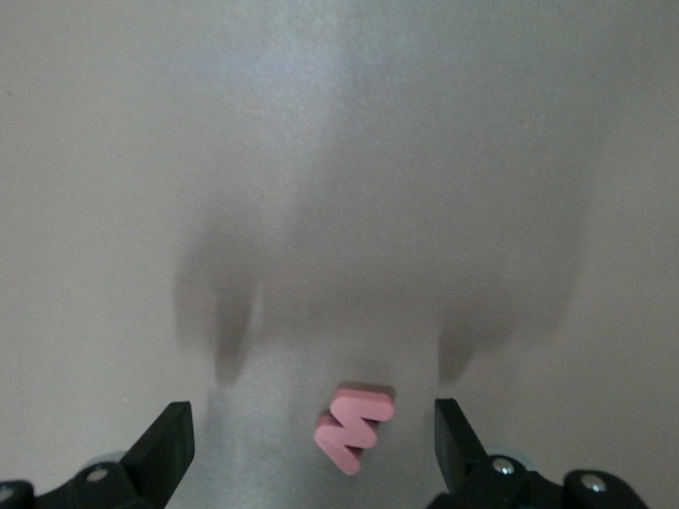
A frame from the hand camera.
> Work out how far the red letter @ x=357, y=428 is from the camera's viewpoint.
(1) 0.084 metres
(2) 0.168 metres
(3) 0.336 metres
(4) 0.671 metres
(2)
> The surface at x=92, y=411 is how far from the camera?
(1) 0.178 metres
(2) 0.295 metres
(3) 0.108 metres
(1)
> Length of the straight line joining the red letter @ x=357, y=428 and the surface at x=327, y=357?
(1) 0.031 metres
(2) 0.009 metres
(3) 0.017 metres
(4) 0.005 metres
(1)
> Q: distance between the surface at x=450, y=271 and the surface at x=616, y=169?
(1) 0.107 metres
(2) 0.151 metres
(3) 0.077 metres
(3)
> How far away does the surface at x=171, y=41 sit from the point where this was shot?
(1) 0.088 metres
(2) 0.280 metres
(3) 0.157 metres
(3)
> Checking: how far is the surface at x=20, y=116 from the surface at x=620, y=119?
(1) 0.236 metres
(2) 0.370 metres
(1)
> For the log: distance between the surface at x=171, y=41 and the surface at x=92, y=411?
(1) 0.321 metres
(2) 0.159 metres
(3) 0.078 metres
(2)
